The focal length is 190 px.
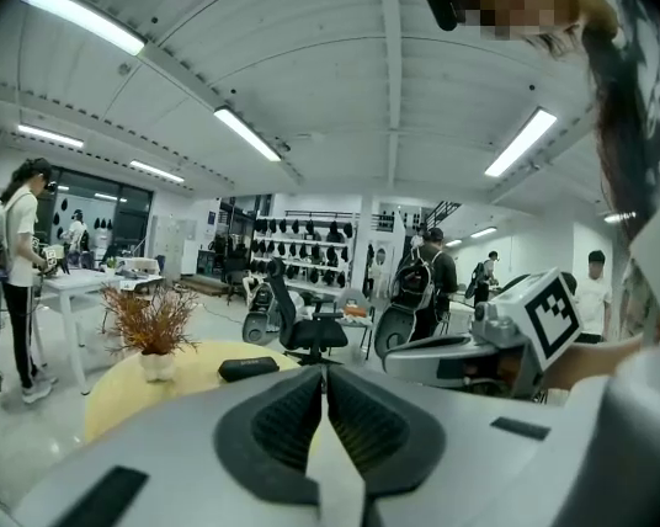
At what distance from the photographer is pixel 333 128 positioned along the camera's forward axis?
2.193 m

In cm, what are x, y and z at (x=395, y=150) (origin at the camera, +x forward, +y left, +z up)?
(228.6, -90.4, 155.1)

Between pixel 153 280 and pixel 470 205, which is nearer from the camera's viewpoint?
pixel 153 280

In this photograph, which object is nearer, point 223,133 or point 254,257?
point 223,133

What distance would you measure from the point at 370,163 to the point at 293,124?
1414 mm

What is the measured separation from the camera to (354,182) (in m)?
3.654

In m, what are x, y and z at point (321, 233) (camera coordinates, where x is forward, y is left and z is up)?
(3.269, 0.140, 0.538)

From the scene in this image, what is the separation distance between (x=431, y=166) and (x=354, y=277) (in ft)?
7.842

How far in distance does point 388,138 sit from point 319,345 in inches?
104.70

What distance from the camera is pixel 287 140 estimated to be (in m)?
2.549

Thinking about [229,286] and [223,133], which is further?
[229,286]

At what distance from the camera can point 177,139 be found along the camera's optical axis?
224.3 centimetres

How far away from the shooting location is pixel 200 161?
3.097 meters

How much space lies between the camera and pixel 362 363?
197.0cm

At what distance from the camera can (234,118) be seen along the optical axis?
1573mm

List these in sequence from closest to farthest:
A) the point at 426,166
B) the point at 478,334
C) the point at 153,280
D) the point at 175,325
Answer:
the point at 478,334 → the point at 175,325 → the point at 153,280 → the point at 426,166

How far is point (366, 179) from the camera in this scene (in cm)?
358.5

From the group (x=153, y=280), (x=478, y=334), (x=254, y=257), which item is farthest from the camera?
(x=254, y=257)

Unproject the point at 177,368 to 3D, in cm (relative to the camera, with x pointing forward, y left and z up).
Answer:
(38.8, 43.5, -29.7)

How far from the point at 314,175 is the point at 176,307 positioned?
12.653 ft

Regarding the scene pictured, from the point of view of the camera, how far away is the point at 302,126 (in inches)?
86.35

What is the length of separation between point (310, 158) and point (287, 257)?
5.995ft

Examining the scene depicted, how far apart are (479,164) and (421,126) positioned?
1185mm
